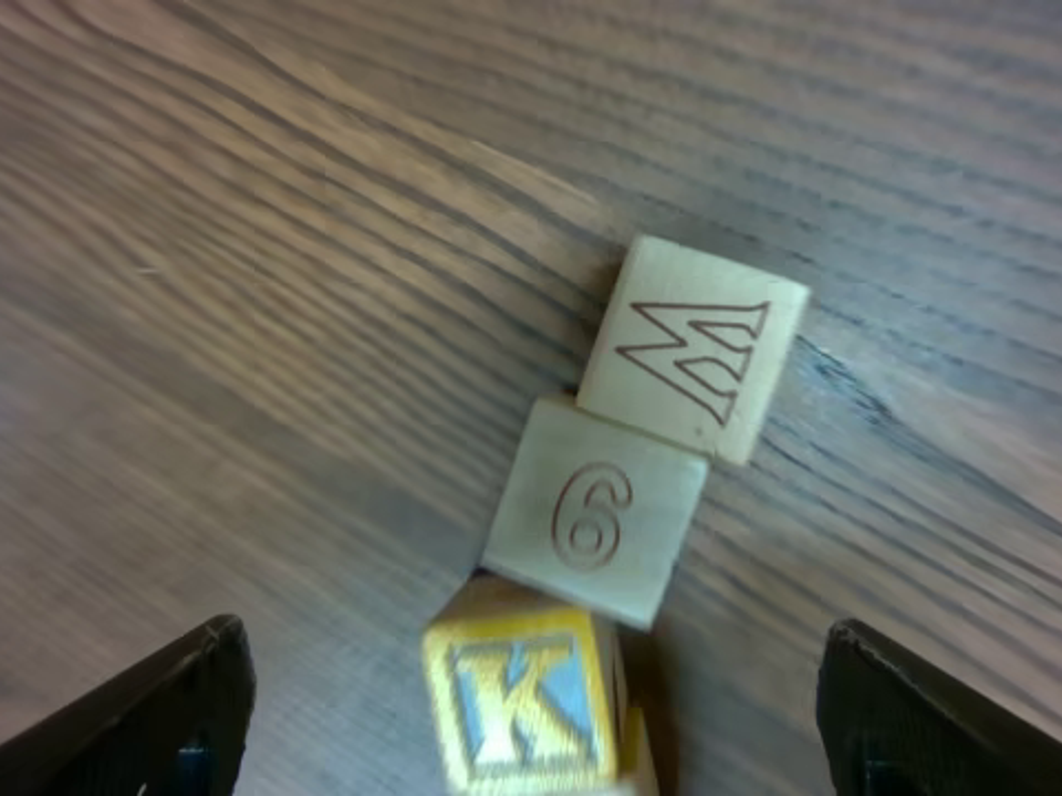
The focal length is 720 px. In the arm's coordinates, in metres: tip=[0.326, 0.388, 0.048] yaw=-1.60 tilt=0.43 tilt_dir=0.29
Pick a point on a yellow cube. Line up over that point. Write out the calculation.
Yellow cube: pixel (521, 648)
Where the gripper would land: (551, 605)
Error right in the image ≈ -0.005 m
Error up in the image ≈ -0.008 m
Image right, in the arm's axes = (cos(yaw), sin(yaw)) = (cos(-1.60), sin(-1.60)) = (-0.029, -1.000)
Image up, in the arm's axes = (-sin(yaw), cos(yaw)) = (1.000, -0.029)
Move = error right * image right + error up * image up = -0.005 * (-0.029, -1.000) + (-0.008) * (1.000, -0.029) = (-0.008, 0.005) m
New position = tip + move = (0.326, 0.388) + (-0.008, 0.005) = (0.318, 0.393) m
Length of the move = sqrt((-0.008)^2 + 0.005^2) = 0.009 m
Lined up before moving (within 0.02 m)? 0.009 < 0.02, so yes
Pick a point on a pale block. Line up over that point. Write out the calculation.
Pale block: pixel (702, 317)
Where the gripper would land: (551, 605)
Error right in the image ≈ 0.024 m
Error up in the image ≈ 0.047 m
Image right, in the arm's axes = (cos(yaw), sin(yaw)) = (cos(-1.60), sin(-1.60)) = (-0.029, -1.000)
Image up, in the arm's axes = (-sin(yaw), cos(yaw)) = (1.000, -0.029)
Move = error right * image right + error up * image up = 0.024 * (-0.029, -1.000) + 0.047 * (1.000, -0.029) = (0.046, -0.025) m
New position = tip + move = (0.326, 0.388) + (0.046, -0.025) = (0.372, 0.363) m
Length of the move = sqrt(0.046^2 + (-0.025)^2) = 0.052 m
Lined up before moving (within 0.02 m)? 0.052 >= 0.02, so no
